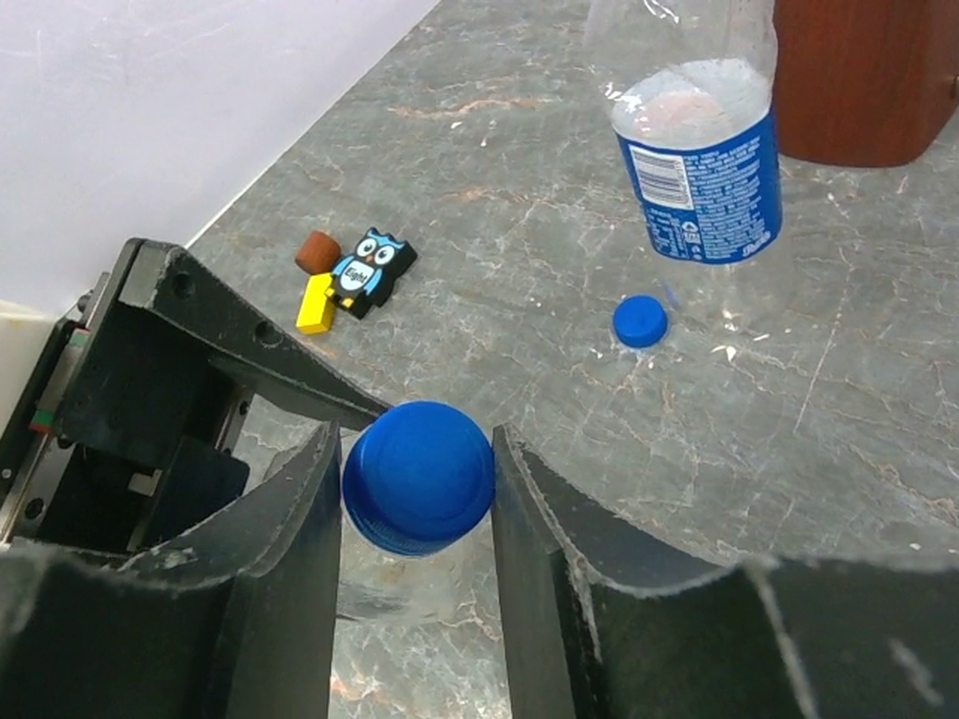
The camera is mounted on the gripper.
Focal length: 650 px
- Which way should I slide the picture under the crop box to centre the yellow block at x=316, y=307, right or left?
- right
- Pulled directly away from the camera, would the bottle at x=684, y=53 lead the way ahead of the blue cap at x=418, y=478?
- yes
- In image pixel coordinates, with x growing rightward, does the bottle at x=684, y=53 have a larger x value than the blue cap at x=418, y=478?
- yes
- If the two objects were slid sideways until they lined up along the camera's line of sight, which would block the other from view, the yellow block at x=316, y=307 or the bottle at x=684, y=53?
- the bottle
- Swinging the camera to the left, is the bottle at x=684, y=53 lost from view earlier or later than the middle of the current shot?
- earlier
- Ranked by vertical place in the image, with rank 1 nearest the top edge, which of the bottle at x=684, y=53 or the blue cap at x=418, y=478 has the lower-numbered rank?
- the bottle
